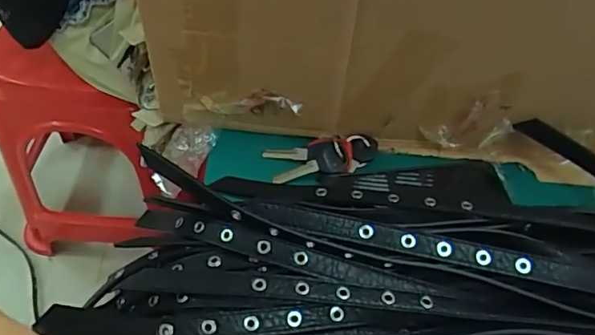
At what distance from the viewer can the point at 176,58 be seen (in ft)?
1.408

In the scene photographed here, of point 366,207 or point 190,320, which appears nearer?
point 190,320

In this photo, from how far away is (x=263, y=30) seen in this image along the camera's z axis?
45.4cm

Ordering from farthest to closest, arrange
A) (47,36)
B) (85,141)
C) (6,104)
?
1. (85,141)
2. (6,104)
3. (47,36)

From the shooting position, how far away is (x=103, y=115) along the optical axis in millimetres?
862

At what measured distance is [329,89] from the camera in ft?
1.655

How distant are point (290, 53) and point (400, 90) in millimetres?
114

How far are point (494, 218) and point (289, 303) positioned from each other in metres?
0.174

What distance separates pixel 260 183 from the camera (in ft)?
1.490

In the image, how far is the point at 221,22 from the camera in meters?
0.391

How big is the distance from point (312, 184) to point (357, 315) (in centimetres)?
12.2

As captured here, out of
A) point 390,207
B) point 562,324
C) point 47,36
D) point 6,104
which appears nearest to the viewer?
point 562,324

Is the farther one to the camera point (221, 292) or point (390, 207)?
point (390, 207)

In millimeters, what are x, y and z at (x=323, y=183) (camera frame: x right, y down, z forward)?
(23, 14, 445)

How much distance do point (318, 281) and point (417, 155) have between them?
7.03 inches

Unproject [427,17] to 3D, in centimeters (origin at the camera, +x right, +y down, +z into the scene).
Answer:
(9.5, -11.1, 37.0)

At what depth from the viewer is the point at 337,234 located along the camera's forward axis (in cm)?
38.9

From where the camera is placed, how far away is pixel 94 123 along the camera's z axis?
0.871 meters

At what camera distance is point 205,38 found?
1.339 feet

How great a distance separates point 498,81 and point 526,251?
13.9 cm

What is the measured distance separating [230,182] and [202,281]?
105 mm

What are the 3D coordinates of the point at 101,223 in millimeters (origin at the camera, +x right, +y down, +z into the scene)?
(-394, 112, 1046)

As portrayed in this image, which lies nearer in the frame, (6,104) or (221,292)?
(221,292)
